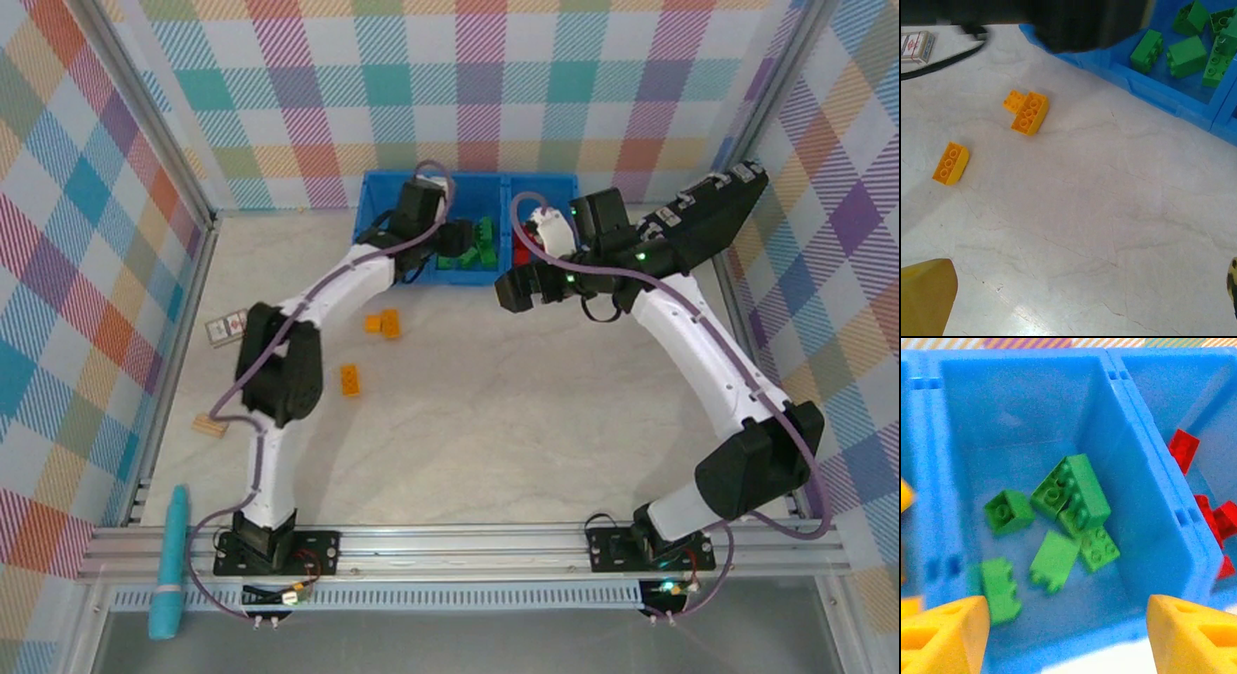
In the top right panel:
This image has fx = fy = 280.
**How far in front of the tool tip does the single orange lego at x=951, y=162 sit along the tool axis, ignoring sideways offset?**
0.314 meters.

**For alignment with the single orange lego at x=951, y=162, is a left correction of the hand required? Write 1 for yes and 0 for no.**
1

